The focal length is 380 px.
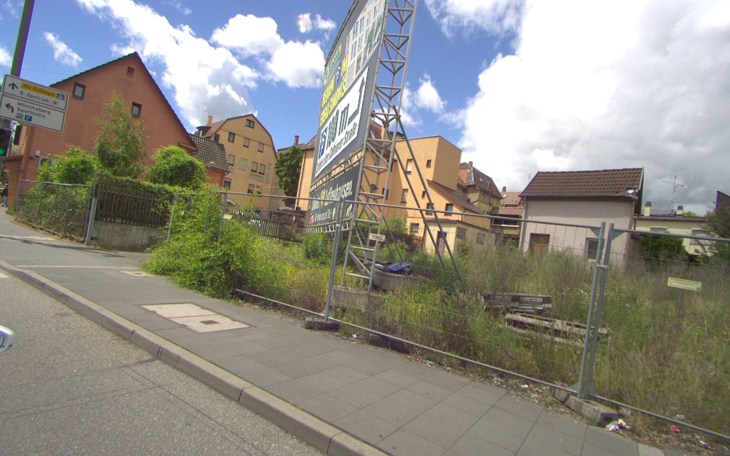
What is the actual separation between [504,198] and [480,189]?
52.2ft

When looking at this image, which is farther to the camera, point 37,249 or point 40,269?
point 37,249

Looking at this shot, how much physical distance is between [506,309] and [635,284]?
15.3ft

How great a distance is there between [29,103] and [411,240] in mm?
21689

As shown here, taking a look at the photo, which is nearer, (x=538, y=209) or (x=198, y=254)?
(x=198, y=254)

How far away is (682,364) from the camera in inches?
188

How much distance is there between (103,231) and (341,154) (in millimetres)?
9377

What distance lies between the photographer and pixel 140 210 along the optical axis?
1379cm

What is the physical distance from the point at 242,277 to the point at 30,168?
23.1 m

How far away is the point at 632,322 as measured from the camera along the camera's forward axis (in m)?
6.48

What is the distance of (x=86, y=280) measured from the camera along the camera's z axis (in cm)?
693

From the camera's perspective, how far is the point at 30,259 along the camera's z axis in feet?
27.8

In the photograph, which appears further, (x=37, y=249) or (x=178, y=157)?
(x=178, y=157)

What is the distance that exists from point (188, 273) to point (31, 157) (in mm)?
21615

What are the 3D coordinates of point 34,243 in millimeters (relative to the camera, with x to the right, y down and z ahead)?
(-10051, 154, 11356)

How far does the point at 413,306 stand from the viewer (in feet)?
20.4

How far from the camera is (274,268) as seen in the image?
25.6 ft

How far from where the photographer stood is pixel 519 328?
19.3ft

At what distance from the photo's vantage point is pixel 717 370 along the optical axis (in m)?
4.94

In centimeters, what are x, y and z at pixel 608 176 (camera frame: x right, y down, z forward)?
(1154, -282, 1787)

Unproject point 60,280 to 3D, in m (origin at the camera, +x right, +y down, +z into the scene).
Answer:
(-5.31, 0.70, 6.51)

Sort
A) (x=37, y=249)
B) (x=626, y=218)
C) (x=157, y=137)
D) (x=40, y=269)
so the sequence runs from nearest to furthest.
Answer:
(x=40, y=269) → (x=37, y=249) → (x=626, y=218) → (x=157, y=137)

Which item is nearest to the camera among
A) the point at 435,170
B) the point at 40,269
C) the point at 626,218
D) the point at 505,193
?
the point at 40,269
